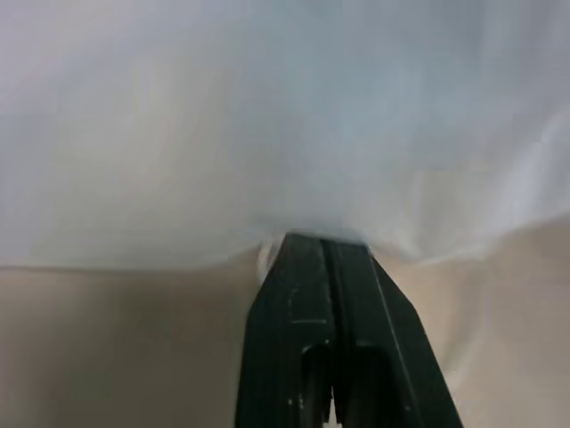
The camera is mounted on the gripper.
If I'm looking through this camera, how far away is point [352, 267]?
I'd estimate 6.8 cm.
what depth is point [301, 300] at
Point [301, 300] sits about 6.2 cm away.
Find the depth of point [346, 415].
About 6.3 cm.
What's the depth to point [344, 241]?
Its depth is about 7.4 cm.
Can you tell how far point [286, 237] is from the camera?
Looks like 7.7 cm.
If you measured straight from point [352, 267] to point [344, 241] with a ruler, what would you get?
~0.8 cm
